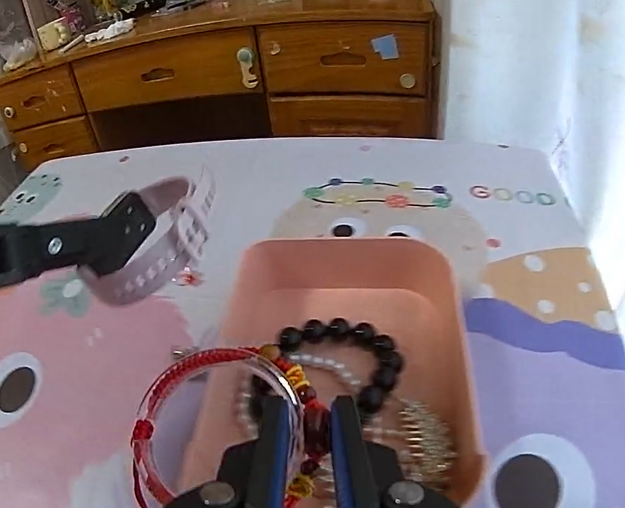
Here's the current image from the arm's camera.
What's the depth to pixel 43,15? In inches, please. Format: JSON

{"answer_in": 42.3}

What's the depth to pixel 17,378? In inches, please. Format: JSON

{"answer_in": 10.6}

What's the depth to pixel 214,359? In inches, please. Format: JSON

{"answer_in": 5.6}

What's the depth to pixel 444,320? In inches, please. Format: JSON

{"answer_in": 9.8}

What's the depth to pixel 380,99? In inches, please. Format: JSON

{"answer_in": 33.7}

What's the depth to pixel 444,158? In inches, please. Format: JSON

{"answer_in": 16.8}

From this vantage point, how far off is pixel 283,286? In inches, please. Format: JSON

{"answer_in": 12.0}

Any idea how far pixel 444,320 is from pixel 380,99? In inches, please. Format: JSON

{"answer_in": 27.9}

